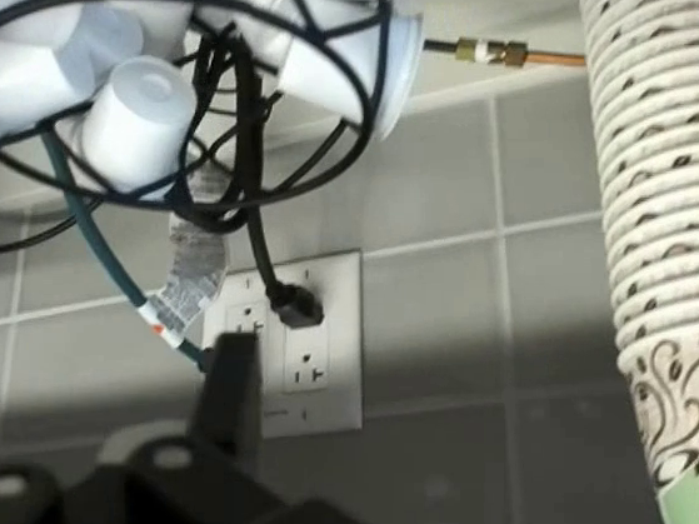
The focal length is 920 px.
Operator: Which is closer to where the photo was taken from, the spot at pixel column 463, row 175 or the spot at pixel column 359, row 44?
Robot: the spot at pixel column 359, row 44
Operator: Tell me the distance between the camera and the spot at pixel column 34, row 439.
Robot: 67.6 centimeters
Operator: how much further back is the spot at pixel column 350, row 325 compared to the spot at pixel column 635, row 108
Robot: 19.0 centimeters
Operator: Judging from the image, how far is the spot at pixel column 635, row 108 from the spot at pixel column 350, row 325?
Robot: 25.1 centimeters
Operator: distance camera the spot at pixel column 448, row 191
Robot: 59.9 centimeters
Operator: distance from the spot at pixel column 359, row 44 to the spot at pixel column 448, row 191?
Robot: 30.6 centimeters
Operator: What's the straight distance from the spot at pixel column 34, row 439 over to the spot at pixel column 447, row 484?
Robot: 32.2 centimeters
